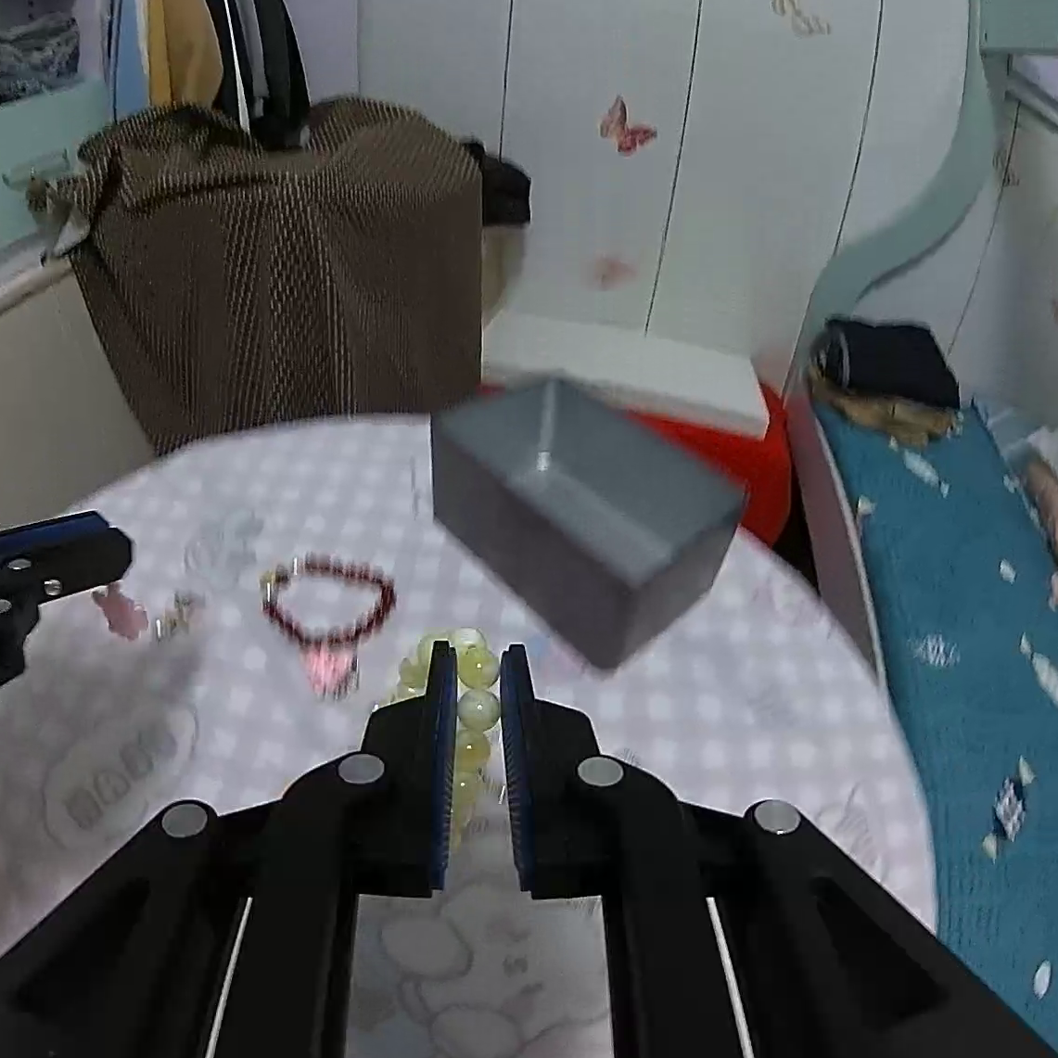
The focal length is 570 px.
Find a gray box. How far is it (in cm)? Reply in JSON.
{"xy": [583, 508], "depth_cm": 34.5}
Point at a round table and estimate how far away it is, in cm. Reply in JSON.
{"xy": [661, 732], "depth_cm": 23.8}
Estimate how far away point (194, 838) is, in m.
0.056
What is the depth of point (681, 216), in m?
1.094
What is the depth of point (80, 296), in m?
0.703
